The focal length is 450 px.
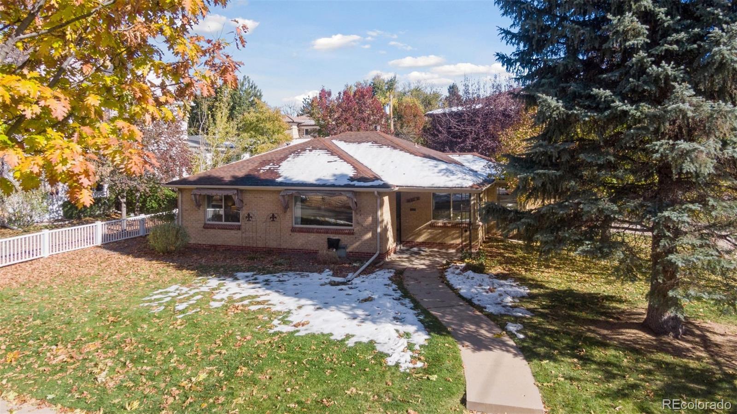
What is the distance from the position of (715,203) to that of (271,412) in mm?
7013

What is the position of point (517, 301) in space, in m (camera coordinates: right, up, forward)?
(3.30, -2.09, 9.98)

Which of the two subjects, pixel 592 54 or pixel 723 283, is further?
pixel 592 54

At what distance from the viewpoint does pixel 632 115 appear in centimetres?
729

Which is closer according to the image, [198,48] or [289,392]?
[289,392]

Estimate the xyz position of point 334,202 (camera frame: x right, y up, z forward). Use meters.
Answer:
(-1.14, 0.16, 15.06)

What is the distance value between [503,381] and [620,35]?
5848mm

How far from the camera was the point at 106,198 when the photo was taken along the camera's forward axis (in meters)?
25.0

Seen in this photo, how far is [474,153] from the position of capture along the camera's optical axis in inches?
884

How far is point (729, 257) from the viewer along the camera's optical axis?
7.05 meters

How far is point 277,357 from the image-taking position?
6930 mm

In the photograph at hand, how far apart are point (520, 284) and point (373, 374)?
6366 mm

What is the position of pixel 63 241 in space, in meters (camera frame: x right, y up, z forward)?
(-11.04, -1.26, 16.25)

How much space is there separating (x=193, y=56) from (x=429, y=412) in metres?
6.15

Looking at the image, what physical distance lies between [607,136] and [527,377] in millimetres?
4480

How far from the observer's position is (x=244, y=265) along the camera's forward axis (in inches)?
547

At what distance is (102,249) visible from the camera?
55.9 ft

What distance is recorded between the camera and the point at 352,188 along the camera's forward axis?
14.2 meters

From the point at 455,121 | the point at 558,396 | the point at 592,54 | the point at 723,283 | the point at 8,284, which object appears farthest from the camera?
the point at 455,121

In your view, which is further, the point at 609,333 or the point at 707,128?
the point at 609,333

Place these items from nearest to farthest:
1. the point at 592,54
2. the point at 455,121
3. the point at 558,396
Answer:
the point at 558,396, the point at 592,54, the point at 455,121

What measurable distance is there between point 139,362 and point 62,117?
3787mm

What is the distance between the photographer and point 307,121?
60.8 metres
